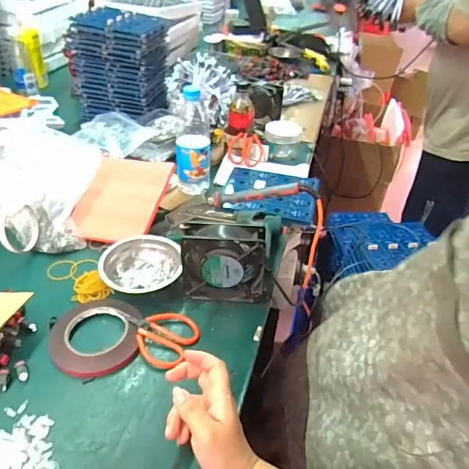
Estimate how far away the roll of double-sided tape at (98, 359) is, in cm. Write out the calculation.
Edges: (48, 344), (137, 344)
Physical size ≈ 12.2 cm
Apparent size = 137 − 48 = 89 px
Focal length ≈ 420 px
Distance from the camera = focal length × physical size ÷ apparent size = 420 × 12.2 ÷ 89 = 57.6 cm
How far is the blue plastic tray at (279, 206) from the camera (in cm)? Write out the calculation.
Edges: (221, 191), (314, 205)
Physical size ≈ 19.4 cm
Apparent size = √((314 − 221)² + (205 − 191)²) = 94 px
Distance from the camera = focal length × physical size ÷ apparent size = 420 × 19.4 ÷ 94 = 86.7 cm
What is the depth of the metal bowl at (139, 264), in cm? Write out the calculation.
Edges: (97, 266), (182, 266)
Physical size ≈ 13.8 cm
Apparent size = 182 − 97 = 85 px
Distance from the camera = focal length × physical size ÷ apparent size = 420 × 13.8 ÷ 85 = 68.2 cm
